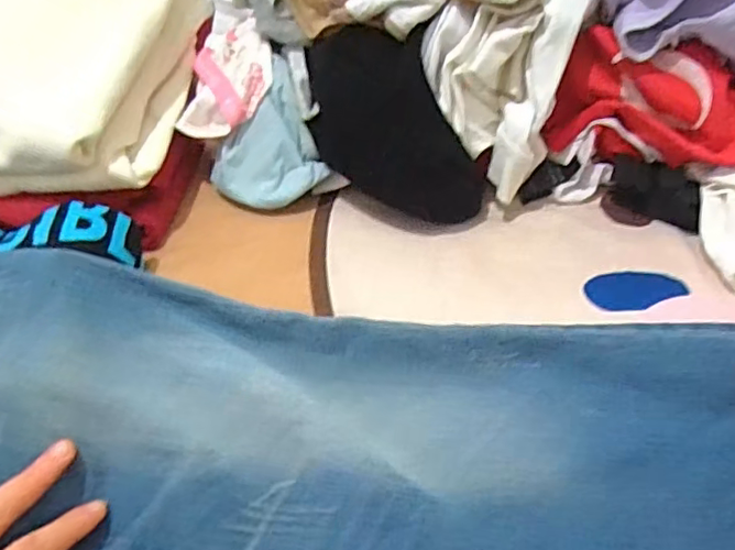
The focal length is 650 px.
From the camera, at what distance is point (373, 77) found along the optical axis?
547 mm

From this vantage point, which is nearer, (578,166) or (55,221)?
(55,221)

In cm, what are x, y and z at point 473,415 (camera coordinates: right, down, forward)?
(6.7, 8.8, 40.6)

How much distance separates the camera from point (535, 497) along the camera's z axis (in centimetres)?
36.7

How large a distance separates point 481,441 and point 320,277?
0.591 ft

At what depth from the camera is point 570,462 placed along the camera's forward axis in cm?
38.0

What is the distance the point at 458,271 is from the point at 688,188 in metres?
0.189

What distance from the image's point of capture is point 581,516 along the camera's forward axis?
1.173 ft

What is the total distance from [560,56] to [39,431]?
42.9 centimetres

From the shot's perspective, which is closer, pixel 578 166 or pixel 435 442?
pixel 435 442

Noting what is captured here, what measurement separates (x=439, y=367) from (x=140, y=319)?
196mm

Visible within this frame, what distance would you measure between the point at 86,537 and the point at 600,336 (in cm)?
32.8

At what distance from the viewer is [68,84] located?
0.506 meters

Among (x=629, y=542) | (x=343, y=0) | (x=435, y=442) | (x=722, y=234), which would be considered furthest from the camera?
(x=343, y=0)

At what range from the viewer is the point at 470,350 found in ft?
1.401

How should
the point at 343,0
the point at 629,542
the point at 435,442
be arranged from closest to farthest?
the point at 629,542, the point at 435,442, the point at 343,0

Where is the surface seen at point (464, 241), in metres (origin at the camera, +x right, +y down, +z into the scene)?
(0.079, -0.027, 0.526)

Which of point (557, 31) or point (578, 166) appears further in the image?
point (578, 166)

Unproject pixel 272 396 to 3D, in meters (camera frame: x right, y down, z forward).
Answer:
(-0.057, 0.073, 0.390)

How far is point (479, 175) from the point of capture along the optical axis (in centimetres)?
54.6

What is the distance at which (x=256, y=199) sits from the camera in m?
0.558

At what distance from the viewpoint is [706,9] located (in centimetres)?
44.1

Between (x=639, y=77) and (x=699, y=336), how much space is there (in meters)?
0.212
